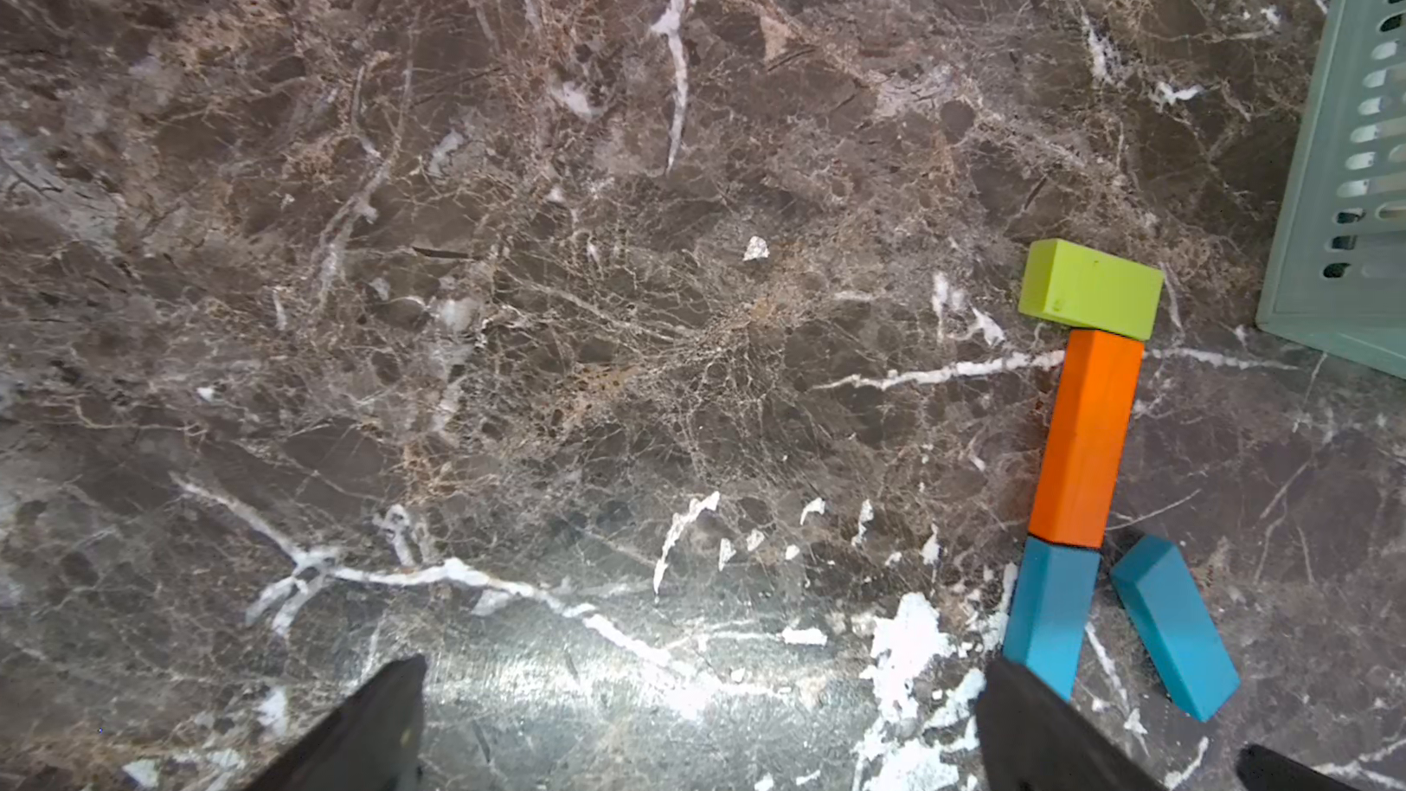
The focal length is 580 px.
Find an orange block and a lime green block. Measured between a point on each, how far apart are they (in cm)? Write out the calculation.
Orange block: pixel (1105, 357), depth ≈ 25.5 cm
Lime green block: pixel (1081, 289), depth ≈ 24.9 cm
Difference across the image ≈ 3.1 cm
Depth difference = 25.5 - 24.9 = 0.6 cm
Distance = √(difference across the image² + depth difference²) = √(3.1² + 0.6²) = 3.2 cm
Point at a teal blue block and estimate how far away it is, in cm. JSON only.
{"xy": [1157, 588], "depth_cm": 27.3}
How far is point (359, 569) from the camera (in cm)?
19.8
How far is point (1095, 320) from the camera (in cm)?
25.2
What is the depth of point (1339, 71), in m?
0.28
